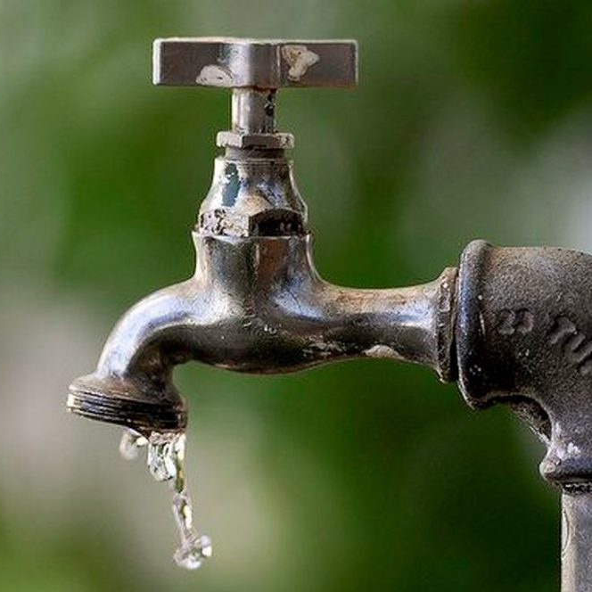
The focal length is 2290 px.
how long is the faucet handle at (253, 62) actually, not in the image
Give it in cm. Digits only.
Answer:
4.7
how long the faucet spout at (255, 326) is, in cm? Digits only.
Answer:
9.3
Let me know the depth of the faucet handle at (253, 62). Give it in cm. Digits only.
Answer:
52.0
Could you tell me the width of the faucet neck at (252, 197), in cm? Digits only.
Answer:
2.3
